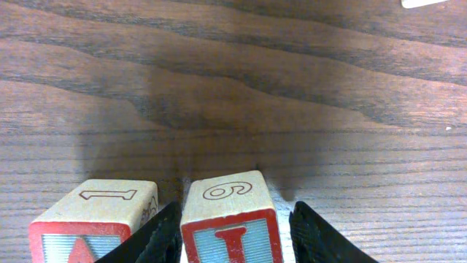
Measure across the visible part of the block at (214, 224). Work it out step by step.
Physical span ~ 2.8 cm
Opposite edges: (181, 229), (276, 215)
Apparent span = sqrt((276 - 181)**2 + (229 - 215)**2) = 96 px
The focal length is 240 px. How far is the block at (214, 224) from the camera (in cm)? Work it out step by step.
Depth = focal length * physical span / apparent span = 240 * 2.8 / 96 = 7.0 cm
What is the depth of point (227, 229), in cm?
7.0
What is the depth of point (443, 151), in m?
0.10
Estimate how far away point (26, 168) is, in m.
0.09
